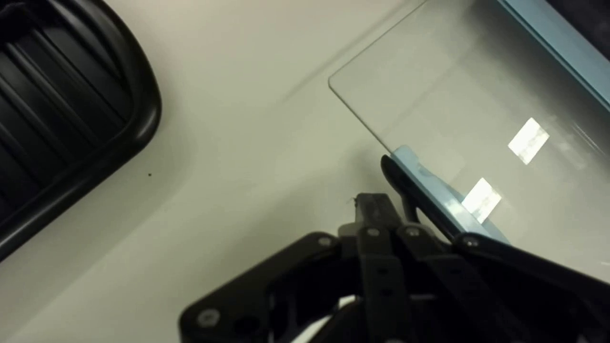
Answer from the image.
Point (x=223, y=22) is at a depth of 23.5 centimetres.
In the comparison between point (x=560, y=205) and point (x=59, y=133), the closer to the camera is point (x=59, y=133).
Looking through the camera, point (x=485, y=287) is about 9.1 centimetres away.
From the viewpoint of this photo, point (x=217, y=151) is 21.7 centimetres away.
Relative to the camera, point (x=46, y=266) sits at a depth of 19.4 centimetres.
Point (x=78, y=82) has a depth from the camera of 21.2 centimetres.
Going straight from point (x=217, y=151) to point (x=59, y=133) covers 9.1 centimetres.
